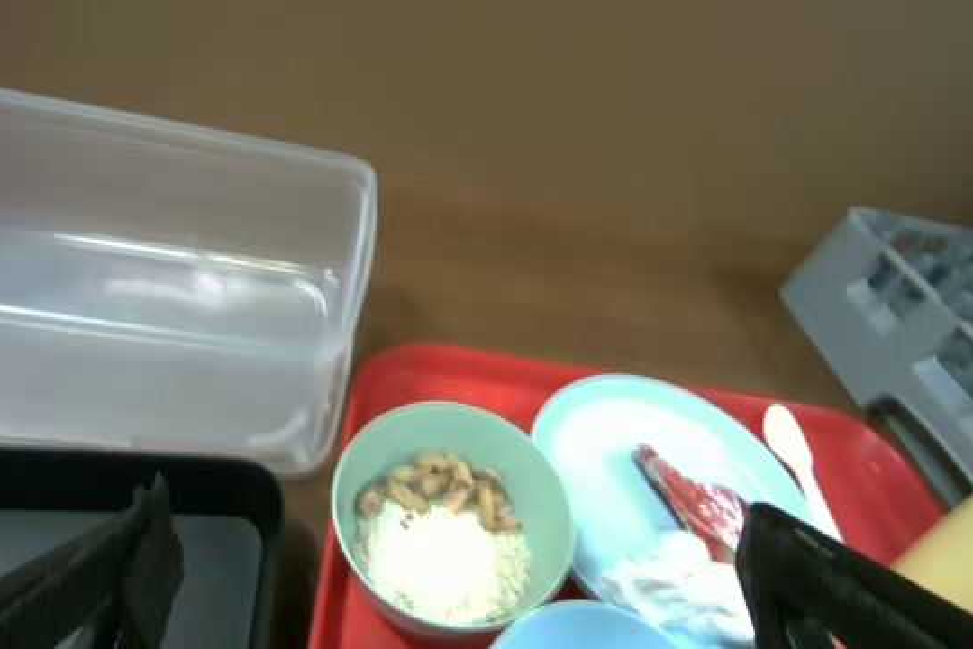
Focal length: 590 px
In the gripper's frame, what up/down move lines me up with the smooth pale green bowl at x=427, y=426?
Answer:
12.1 cm down
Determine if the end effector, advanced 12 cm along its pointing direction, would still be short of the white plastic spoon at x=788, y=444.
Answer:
Yep
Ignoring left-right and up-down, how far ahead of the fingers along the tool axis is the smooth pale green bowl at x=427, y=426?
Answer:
Roughly 19.8 cm
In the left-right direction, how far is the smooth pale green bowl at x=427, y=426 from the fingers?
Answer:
1.7 cm to the left
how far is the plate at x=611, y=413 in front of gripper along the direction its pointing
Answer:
Roughly 26.7 cm
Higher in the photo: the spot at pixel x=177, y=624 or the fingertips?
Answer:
The fingertips
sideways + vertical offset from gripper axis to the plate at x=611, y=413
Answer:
10.6 cm to the right, 16.0 cm down
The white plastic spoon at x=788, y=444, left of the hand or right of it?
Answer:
Right
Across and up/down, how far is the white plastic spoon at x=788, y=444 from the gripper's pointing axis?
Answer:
23.6 cm to the right, 18.7 cm down
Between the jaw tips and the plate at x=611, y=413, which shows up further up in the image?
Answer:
The plate at x=611, y=413
